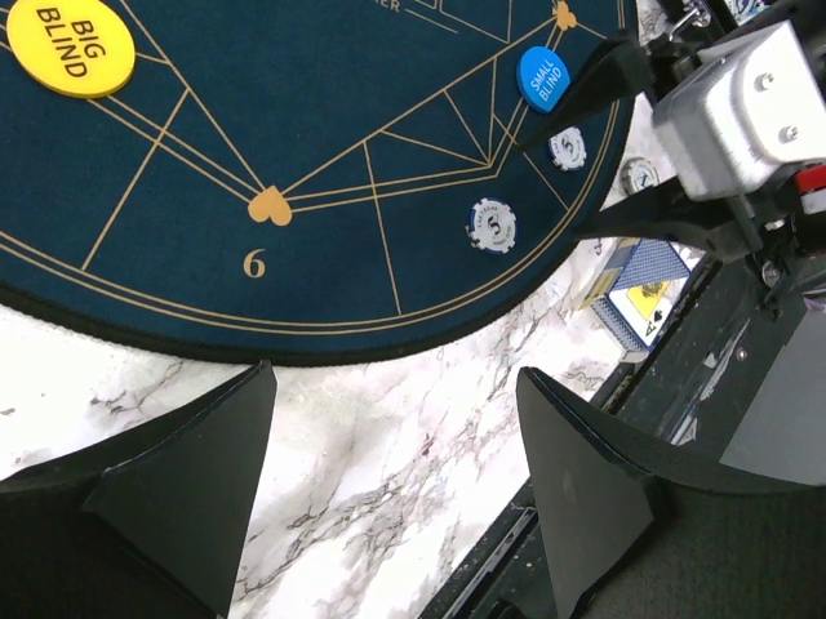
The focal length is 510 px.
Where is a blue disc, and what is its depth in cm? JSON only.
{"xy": [543, 78], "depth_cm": 38.0}
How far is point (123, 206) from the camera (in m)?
0.247
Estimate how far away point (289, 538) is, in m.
0.280
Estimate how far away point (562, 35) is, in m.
0.400
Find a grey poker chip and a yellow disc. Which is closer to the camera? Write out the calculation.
Grey poker chip: pixel (492, 228), depth ≈ 35.0 cm
Yellow disc: pixel (72, 45), depth ≈ 23.8 cm
Depths: 23.8 < 35.0
Closer: yellow disc
